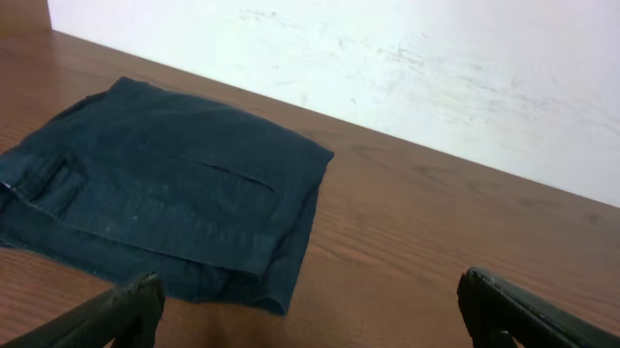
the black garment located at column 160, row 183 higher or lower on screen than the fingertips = higher
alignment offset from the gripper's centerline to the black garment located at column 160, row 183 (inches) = 5 to the left, 2 down
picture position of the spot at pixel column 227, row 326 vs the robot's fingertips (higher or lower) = lower
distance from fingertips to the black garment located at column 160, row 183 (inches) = 9
